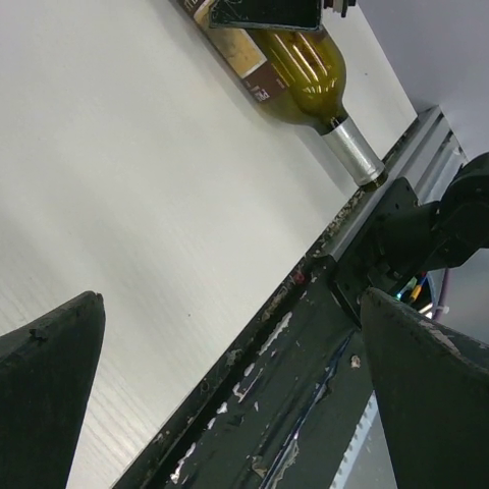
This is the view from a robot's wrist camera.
Does the wine bottle at (285, 63) appear to the right of the jaws?
Answer:
yes
Robot gripper question: is the brown label at (237, 48) more than 5 inches from the fingertips in a straight line?
Answer:
yes
